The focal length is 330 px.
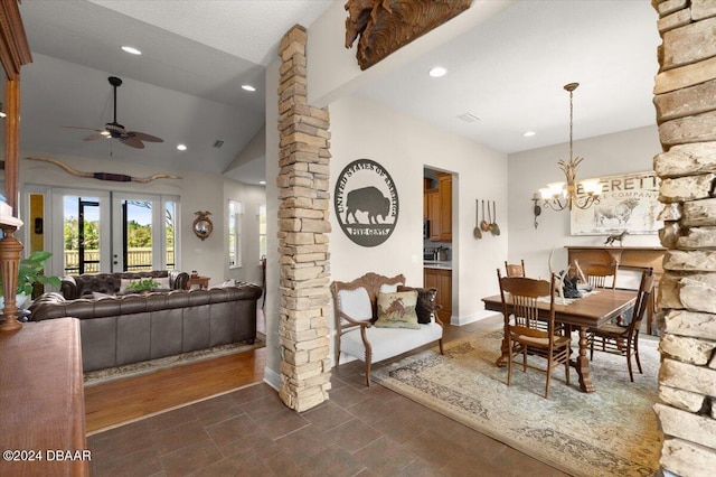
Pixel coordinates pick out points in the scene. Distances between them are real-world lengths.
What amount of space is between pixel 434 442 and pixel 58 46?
16.4 ft

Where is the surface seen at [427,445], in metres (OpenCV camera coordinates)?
(0.46, 1.36, 2.16)

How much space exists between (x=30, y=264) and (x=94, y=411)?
1513 mm

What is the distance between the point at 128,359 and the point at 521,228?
6.18 m

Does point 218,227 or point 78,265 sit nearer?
point 78,265

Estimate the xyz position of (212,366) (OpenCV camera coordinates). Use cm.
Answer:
(-155, 136, 348)

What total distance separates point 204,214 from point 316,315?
5898 millimetres

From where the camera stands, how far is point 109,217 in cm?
670

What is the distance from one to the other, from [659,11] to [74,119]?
6822mm

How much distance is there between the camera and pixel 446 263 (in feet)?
18.6

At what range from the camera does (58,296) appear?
3.64 metres

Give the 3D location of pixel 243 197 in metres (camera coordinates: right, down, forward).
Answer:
(-2.97, -1.06, 8.48)

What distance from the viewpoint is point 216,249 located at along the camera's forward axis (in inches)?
306

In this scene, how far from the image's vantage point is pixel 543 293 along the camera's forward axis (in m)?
2.58

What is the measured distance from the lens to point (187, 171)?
24.2ft

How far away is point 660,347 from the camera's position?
0.89 metres

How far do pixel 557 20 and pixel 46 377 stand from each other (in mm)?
3450

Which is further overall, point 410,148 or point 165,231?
point 165,231

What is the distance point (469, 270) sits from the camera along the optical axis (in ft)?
17.5

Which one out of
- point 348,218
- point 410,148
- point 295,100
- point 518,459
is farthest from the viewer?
point 410,148

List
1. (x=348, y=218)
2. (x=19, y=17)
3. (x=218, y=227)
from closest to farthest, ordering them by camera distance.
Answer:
1. (x=19, y=17)
2. (x=348, y=218)
3. (x=218, y=227)

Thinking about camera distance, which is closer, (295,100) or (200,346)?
(295,100)

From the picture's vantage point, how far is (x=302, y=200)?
266 centimetres
